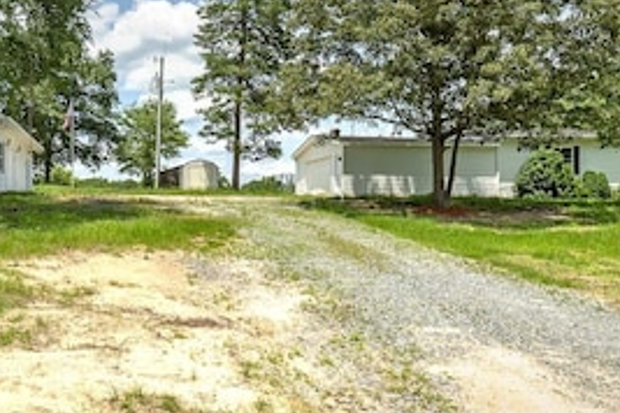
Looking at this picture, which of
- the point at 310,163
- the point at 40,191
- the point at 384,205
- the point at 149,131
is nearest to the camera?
the point at 384,205

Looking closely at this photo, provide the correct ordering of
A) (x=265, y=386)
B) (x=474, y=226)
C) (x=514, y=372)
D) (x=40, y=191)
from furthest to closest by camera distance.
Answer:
(x=40, y=191) > (x=474, y=226) > (x=514, y=372) > (x=265, y=386)

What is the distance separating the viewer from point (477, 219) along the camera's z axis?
18738 mm

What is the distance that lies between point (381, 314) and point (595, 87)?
15.0 metres

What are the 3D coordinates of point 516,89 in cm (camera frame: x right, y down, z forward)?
(518, -313, 1709)

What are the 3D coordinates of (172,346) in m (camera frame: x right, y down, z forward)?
(-1.10, 1.07, 5.02)

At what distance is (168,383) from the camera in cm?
414

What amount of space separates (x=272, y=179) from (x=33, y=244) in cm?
2903

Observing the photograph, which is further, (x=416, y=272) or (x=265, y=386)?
(x=416, y=272)

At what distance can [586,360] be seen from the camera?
227 inches

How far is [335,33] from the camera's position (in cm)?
1936

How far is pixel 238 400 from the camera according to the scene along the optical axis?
4.03m

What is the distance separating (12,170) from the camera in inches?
1027

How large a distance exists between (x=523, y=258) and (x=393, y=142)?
699 inches

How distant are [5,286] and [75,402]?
11.4 ft

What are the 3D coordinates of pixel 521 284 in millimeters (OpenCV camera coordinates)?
(2719, 958, 9198)

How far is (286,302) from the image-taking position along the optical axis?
7.06 metres

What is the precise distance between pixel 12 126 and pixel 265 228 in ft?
46.3

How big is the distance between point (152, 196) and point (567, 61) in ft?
54.9

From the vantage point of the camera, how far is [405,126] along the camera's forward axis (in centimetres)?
1992

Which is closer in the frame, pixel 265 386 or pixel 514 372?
pixel 265 386

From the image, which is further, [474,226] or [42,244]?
[474,226]

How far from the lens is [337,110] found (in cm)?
1846
